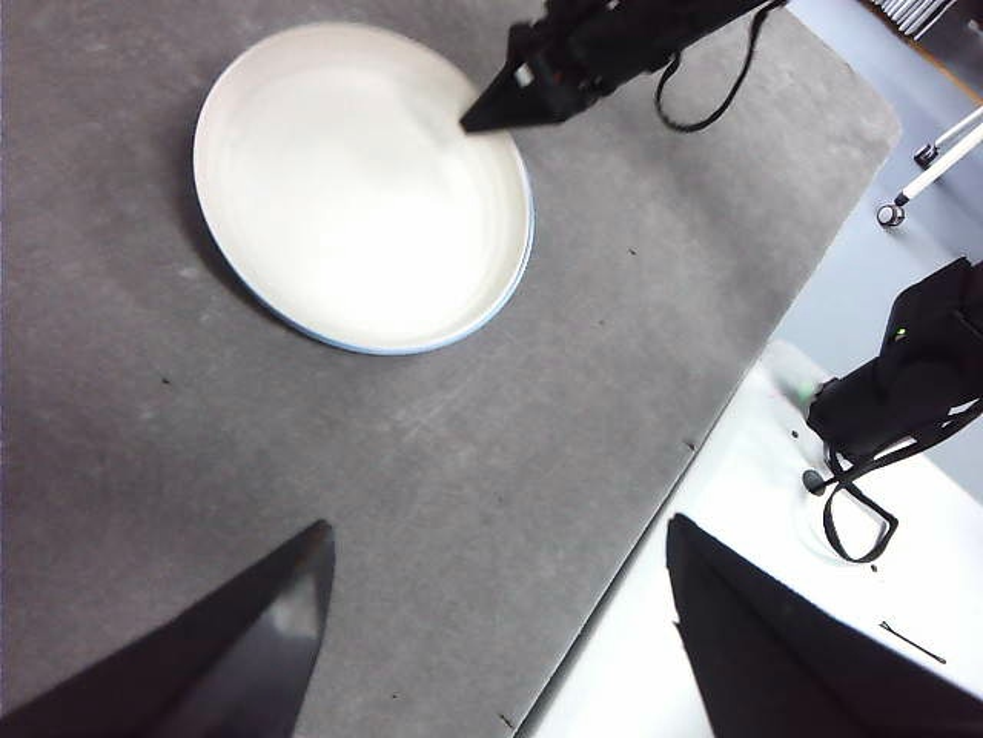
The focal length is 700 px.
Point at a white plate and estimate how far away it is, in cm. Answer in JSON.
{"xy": [355, 185], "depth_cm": 47.2}
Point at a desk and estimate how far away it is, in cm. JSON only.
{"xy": [463, 463], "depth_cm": 41.2}
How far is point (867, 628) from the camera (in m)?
0.471
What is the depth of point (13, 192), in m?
0.380
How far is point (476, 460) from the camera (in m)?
0.417
